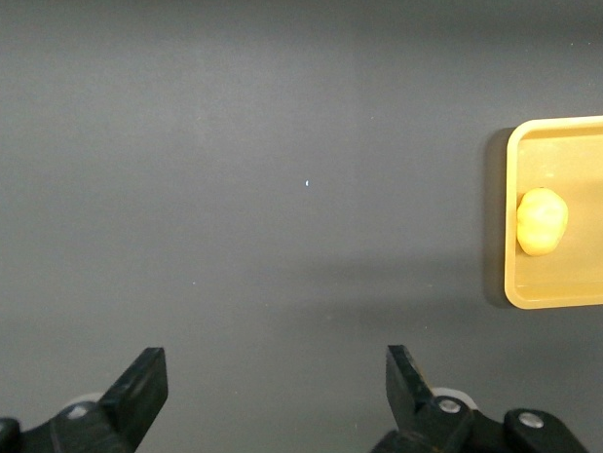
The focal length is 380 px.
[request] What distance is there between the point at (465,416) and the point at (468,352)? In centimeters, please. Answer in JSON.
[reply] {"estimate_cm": 53}
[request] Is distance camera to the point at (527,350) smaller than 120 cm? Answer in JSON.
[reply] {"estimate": true}
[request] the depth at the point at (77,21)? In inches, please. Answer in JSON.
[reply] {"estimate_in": 20}
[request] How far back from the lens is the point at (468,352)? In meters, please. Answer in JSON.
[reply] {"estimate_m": 0.57}
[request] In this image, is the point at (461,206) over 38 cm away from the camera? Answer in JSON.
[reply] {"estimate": true}
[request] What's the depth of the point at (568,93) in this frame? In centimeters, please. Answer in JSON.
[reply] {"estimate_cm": 52}
